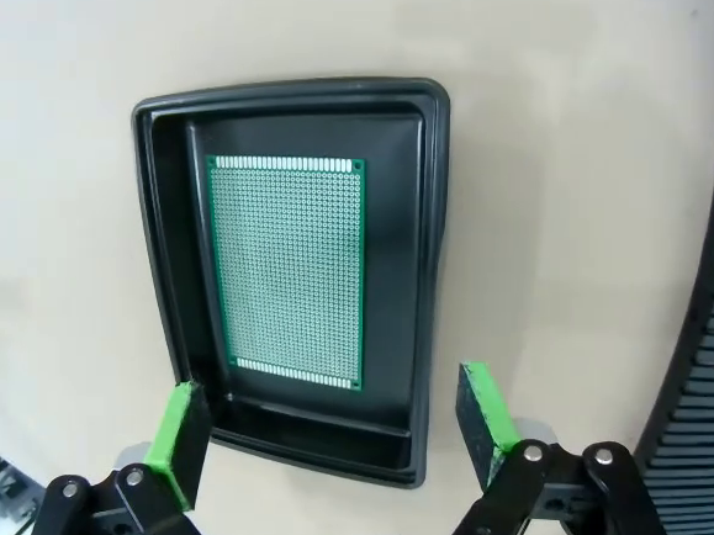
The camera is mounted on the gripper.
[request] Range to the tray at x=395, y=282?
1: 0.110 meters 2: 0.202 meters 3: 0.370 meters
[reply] 2: 0.202 meters
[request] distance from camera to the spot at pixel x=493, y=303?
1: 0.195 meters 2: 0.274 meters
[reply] 1: 0.195 meters
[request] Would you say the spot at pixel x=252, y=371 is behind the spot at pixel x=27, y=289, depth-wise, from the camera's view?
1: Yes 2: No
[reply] 2: No
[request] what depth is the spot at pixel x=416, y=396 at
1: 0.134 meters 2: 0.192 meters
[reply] 2: 0.192 meters
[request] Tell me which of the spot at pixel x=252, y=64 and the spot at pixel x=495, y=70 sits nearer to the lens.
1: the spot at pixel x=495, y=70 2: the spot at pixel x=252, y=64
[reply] 1: the spot at pixel x=495, y=70
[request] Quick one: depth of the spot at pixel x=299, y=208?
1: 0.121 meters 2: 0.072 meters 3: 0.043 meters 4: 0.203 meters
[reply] 4: 0.203 meters
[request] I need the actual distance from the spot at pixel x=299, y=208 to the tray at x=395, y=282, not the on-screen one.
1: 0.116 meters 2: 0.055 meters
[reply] 2: 0.055 meters
